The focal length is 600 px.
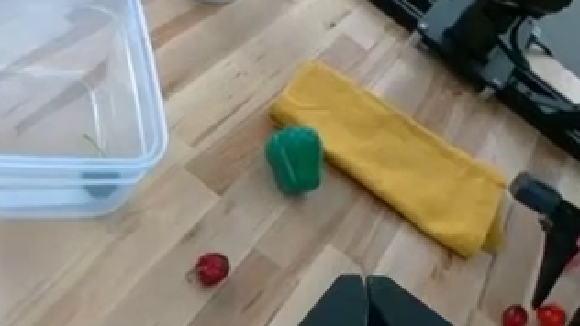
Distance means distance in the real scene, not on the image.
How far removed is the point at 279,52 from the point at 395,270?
0.821 feet

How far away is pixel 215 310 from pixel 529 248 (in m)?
0.33

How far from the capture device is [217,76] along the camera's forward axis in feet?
1.80

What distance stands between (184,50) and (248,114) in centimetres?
8.5

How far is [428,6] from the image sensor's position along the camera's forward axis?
75.4 centimetres

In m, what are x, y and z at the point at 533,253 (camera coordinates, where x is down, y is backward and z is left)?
(0.090, -0.572, -0.241)

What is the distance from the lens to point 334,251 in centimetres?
47.7

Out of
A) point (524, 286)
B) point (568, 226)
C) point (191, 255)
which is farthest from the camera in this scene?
point (524, 286)

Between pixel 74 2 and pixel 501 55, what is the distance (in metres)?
0.49

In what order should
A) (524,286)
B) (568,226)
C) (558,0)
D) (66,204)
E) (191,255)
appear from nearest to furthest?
(66,204) < (191,255) < (568,226) < (524,286) < (558,0)

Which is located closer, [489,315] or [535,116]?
[489,315]

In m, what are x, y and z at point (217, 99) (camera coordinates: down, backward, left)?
(-0.054, -0.530, 0.063)

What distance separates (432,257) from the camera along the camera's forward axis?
51.4 centimetres

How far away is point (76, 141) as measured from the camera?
44.3 centimetres

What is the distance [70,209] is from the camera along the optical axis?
15.56 inches

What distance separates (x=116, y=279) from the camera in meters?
0.39

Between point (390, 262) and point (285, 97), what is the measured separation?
176 millimetres

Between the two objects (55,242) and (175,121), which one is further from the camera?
(175,121)

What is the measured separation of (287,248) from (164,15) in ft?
0.84

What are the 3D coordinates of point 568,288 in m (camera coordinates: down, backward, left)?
(0.122, -0.558, -0.271)

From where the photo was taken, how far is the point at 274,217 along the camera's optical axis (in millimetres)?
475

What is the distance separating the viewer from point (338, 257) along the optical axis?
47.5 centimetres
